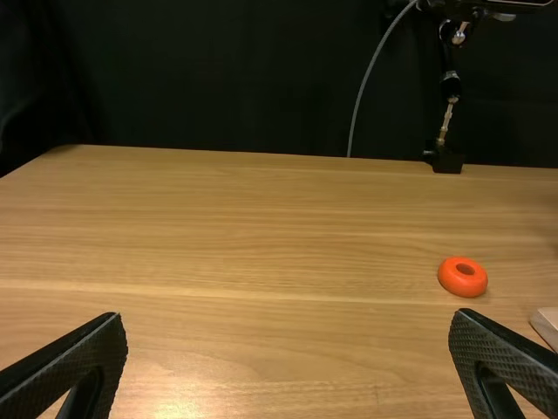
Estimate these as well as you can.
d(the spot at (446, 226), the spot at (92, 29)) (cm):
67.5
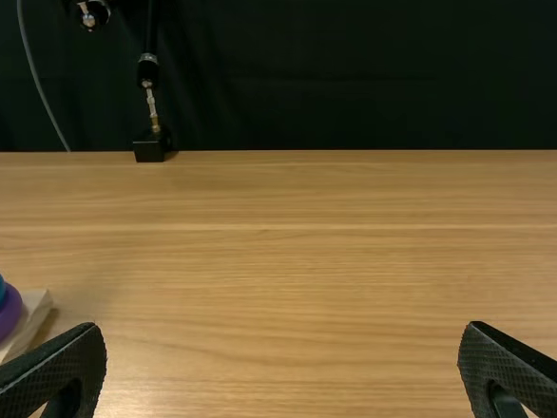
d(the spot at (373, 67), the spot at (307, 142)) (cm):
18.0
